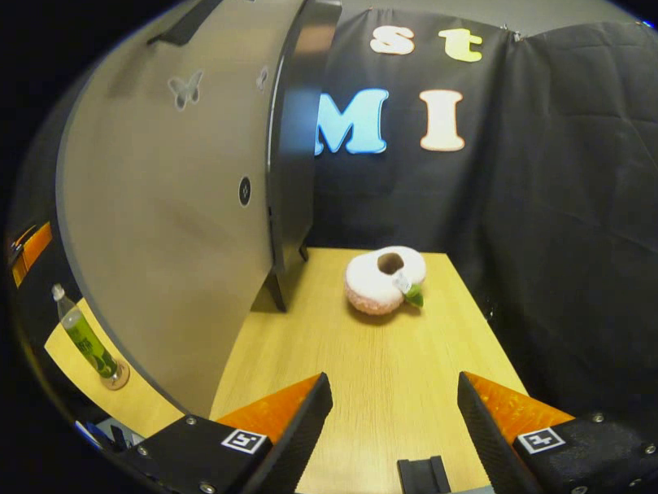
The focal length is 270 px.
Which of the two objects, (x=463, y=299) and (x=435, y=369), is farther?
(x=463, y=299)

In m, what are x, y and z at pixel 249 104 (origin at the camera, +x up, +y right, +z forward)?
(0.204, -0.116, 0.278)

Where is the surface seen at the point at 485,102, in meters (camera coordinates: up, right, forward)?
(0.647, 0.540, 0.714)

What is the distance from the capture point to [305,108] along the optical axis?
1.693ft

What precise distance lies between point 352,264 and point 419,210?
0.482 m

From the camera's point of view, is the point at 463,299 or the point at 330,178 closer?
the point at 463,299

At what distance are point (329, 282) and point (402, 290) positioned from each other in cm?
19.9

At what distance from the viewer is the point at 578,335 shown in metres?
0.413

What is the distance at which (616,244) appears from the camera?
0.332 metres

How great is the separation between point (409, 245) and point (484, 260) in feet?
1.002

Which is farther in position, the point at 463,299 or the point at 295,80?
the point at 463,299

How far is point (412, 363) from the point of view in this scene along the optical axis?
0.362 meters

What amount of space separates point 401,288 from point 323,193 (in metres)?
0.557

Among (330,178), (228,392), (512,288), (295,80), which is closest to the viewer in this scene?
(228,392)

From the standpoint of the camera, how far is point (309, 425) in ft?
0.318

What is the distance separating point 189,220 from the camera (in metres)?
0.206

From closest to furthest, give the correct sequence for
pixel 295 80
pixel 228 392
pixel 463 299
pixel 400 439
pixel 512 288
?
pixel 400 439, pixel 228 392, pixel 295 80, pixel 463 299, pixel 512 288

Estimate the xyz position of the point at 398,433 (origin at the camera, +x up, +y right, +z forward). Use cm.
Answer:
(-26.8, 6.9, 24.2)

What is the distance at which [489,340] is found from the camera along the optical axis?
383 mm

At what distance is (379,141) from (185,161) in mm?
795

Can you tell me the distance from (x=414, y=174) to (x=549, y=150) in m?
0.479

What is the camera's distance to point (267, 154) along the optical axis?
384mm

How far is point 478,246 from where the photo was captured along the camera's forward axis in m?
0.874
